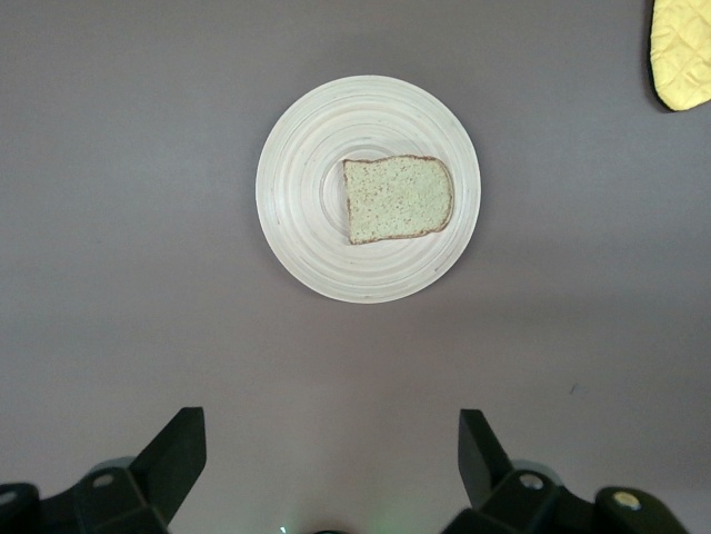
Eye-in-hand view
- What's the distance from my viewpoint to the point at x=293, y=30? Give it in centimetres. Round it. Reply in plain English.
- Depth: 59 cm.
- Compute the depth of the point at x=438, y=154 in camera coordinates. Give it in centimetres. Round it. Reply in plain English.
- 58 cm or so.
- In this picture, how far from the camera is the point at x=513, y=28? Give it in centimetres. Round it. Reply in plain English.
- Maybe 58 cm.
